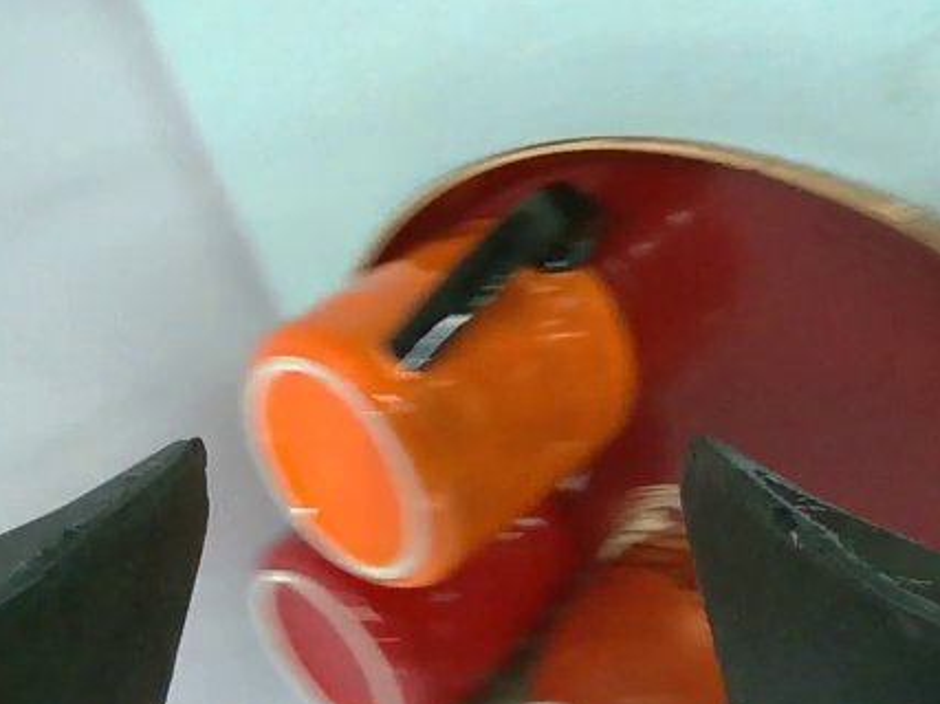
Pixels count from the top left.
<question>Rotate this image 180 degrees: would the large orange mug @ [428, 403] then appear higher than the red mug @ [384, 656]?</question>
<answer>no</answer>
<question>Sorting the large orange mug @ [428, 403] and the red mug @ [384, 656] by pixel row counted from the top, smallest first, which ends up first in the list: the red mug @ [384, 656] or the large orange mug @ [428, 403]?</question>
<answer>the large orange mug</answer>
